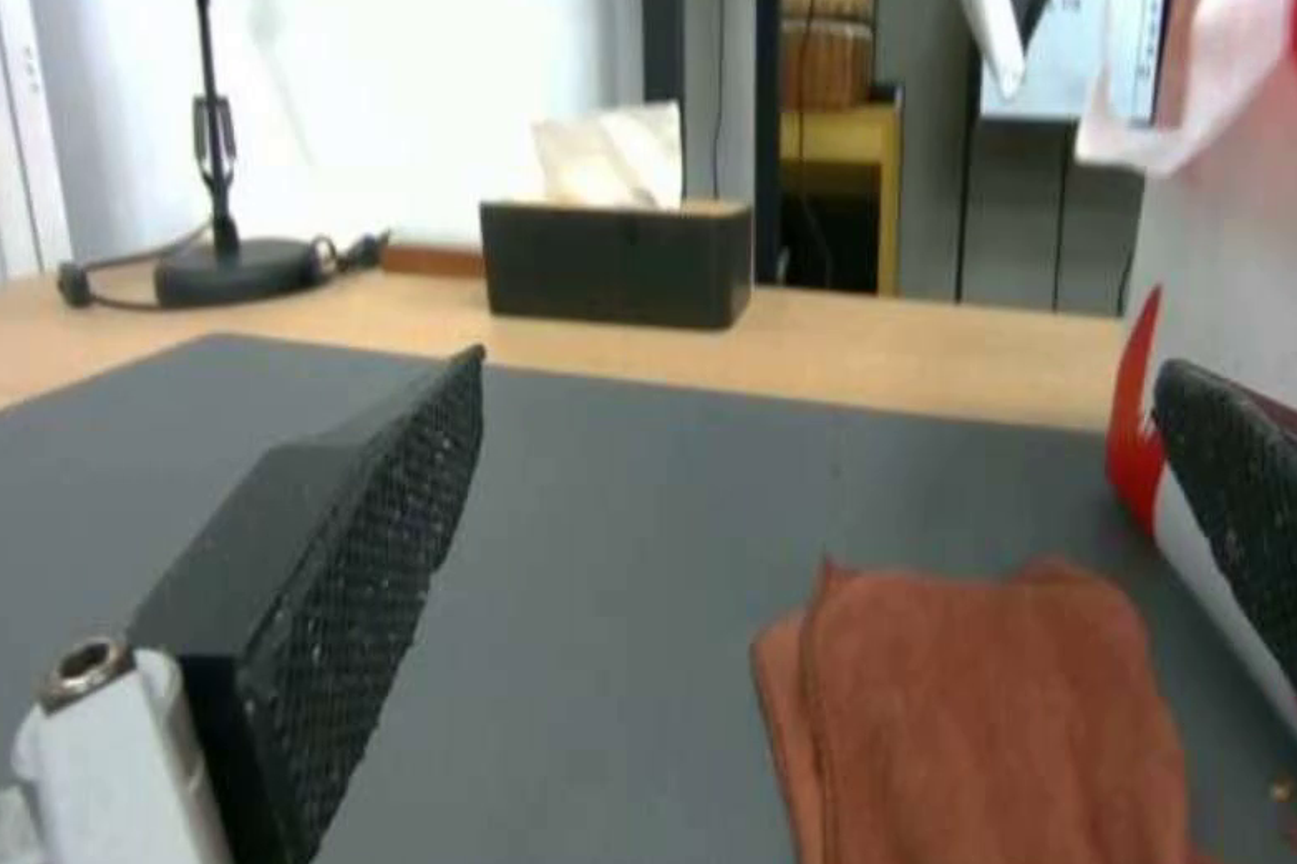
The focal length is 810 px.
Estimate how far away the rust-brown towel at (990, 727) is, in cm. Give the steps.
True span ≈ 12.7 cm
Opposite edges: (770, 732), (1171, 723)
Span in pixels = sqrt((1171 - 770)^2 + (732 - 723)^2) = 401 px
Distance from the camera = focal length * true span / span in pixels = 810 * 12.7 / 401 = 25.7 cm
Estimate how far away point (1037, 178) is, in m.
2.501
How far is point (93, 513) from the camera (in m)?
0.431
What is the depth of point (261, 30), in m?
0.944
